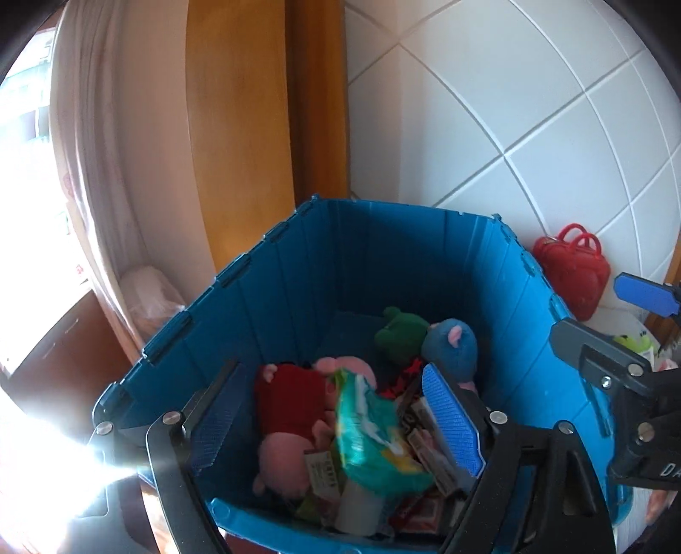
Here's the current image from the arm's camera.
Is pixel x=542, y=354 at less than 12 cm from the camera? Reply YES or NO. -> NO
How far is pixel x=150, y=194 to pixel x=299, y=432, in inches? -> I'd say 43.6 in.
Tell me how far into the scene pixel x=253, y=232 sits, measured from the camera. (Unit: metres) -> Roughly 0.664 m.
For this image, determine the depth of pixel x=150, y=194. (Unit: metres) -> Maybe 0.860 m.
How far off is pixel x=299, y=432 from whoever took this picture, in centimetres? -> Its depth is about 28.2 cm.
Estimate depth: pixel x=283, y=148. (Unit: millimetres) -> 525 mm from the camera.
